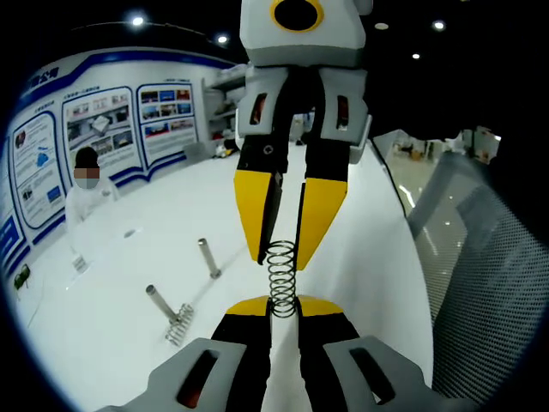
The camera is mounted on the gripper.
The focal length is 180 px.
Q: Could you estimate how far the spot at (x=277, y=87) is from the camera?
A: ~9.5 cm
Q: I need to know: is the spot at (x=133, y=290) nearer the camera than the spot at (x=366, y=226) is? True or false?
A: true
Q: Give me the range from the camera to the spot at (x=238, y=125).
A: ~9.7 cm
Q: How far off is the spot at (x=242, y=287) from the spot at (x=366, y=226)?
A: ~22.9 cm
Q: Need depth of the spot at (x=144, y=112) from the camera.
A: ~151.6 cm
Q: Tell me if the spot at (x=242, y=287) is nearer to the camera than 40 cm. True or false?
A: true
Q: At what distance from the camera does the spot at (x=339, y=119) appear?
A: ~8.6 cm
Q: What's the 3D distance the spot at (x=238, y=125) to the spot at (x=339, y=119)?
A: ~5.8 cm
